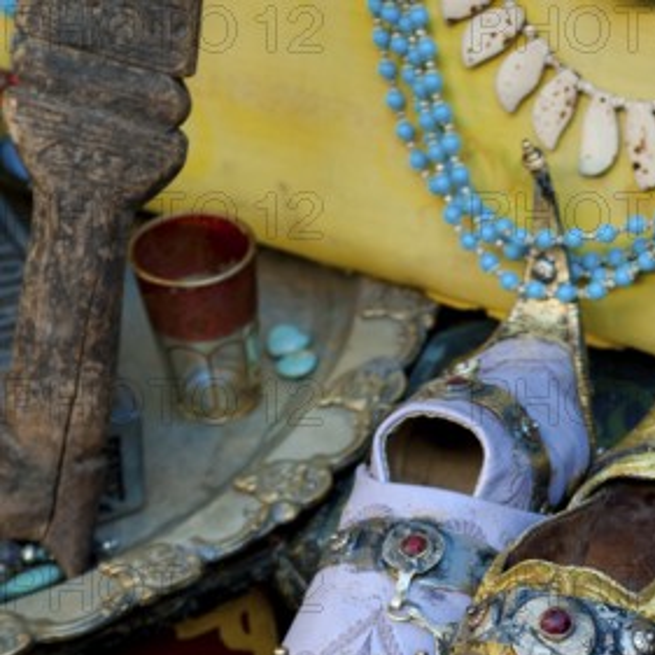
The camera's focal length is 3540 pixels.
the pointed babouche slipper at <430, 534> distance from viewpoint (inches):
55.3
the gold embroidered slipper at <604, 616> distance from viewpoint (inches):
52.1
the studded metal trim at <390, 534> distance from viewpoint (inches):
55.4
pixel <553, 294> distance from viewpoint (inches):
61.1
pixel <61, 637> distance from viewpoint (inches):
57.3
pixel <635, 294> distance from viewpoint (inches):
62.1
